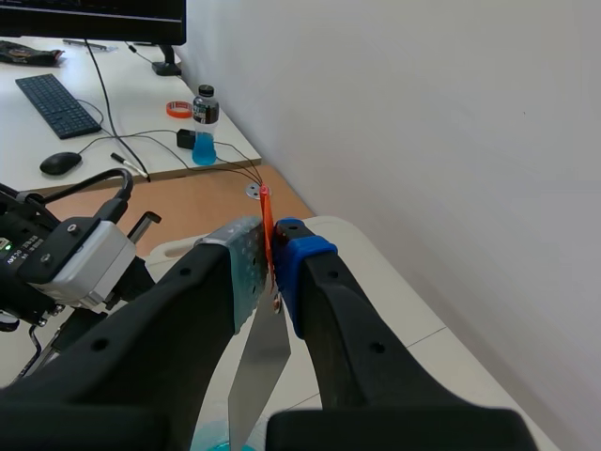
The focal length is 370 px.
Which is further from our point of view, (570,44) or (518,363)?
(518,363)

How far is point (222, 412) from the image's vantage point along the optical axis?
1.272 ft

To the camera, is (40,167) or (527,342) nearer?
(527,342)

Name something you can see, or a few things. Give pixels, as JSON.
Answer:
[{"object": "spatula", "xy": [260, 366]}]

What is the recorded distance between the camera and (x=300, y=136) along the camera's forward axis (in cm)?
98.6

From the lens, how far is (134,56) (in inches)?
59.65

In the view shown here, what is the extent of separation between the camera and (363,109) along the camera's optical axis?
0.778 metres

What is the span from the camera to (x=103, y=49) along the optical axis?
1508 millimetres

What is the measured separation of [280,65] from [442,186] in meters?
0.585

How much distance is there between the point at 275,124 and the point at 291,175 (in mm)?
158

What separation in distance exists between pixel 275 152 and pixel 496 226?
0.692 meters

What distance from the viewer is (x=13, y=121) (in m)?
1.022

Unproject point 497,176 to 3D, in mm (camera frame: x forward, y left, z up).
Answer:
(573, -299, 74)

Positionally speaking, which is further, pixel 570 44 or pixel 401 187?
pixel 401 187

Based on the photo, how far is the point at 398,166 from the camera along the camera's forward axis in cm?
73.4

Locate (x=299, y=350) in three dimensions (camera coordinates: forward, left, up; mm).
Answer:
(462, 9, -161)

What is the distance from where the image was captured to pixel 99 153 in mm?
993

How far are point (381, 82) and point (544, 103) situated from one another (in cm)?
30.8
